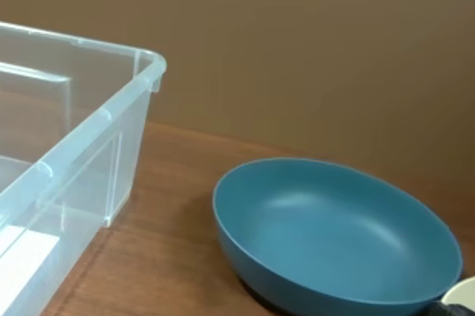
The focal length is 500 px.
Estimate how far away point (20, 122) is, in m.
0.49
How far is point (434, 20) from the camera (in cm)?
53.3
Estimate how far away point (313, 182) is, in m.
0.49
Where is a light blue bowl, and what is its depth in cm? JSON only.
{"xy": [338, 246], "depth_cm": 45.2}
